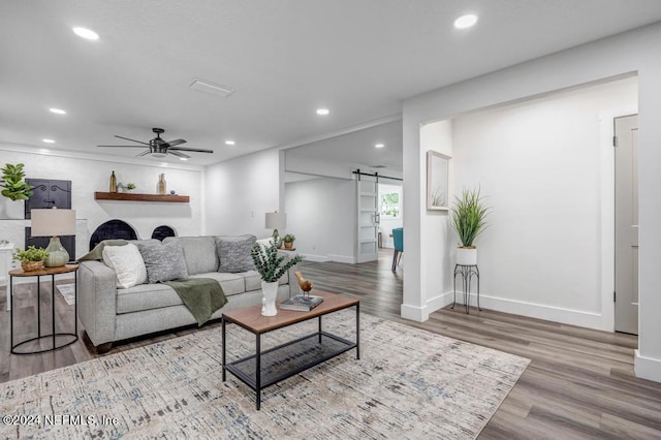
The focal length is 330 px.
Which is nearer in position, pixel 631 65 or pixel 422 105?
pixel 631 65

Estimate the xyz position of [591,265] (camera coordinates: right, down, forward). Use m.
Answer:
(2.67, 0.47, 3.33)

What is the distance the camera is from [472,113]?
3283 millimetres

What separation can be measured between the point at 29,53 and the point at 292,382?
3.39 meters

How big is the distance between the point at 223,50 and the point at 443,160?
2763 mm

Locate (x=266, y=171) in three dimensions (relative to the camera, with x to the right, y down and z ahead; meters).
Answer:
(-1.25, -0.95, 6.40)

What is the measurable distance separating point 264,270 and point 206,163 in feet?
21.0

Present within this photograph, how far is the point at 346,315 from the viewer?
12.4 ft

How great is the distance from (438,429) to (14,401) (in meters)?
2.57

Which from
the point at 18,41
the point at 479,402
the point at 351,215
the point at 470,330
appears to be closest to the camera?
the point at 479,402

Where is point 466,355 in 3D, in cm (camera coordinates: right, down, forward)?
(113, 113, 270)

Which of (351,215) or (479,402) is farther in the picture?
(351,215)

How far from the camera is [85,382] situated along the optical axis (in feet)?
7.45

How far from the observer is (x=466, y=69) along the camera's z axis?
9.84 feet

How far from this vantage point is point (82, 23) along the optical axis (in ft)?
7.46

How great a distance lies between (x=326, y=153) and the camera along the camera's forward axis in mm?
6840

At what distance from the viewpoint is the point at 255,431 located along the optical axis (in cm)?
175

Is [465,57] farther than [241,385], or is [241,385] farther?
[465,57]

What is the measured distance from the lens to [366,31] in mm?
2402

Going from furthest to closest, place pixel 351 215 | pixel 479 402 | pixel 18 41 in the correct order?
pixel 351 215
pixel 18 41
pixel 479 402

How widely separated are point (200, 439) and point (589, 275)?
3.75 m

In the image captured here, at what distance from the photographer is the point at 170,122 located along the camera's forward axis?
4695mm

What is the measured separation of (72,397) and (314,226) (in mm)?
7145
